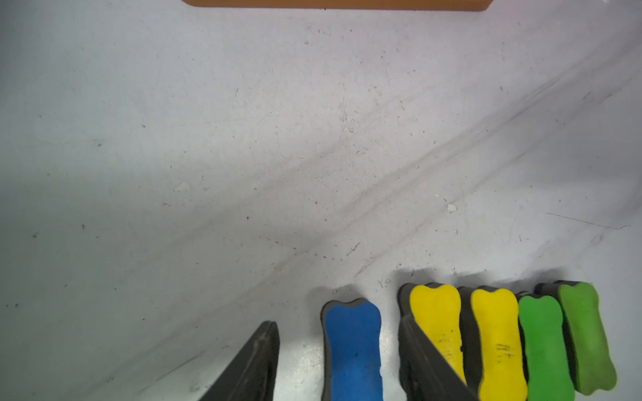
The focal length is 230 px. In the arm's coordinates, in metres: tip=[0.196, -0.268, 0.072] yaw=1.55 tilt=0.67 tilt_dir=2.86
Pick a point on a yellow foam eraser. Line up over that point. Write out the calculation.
Yellow foam eraser: at (435, 304)
Spot straight below the gripper: (314, 297)
Error right in the image ≈ 0.078 m
Error up in the image ≈ -0.003 m
Image right, in the arm's axes = (cos(yaw), sin(yaw)) = (cos(1.55), sin(1.55)) = (0.021, 1.000)
Image up, in the arm's axes = (-sin(yaw), cos(yaw)) = (-1.000, 0.021)
Move = error right · image right + error up · image up = 0.078 · (0.021, 1.000) + (-0.003) · (-1.000, 0.021) = (0.005, 0.078) m
New position = tip + move = (0.196, -0.268) + (0.005, 0.078) = (0.201, -0.190) m
Distance to move = √(0.005² + 0.078²) = 0.078 m
Lined up before moving (within 0.02 m)? 0.078 ≥ 0.02, so no
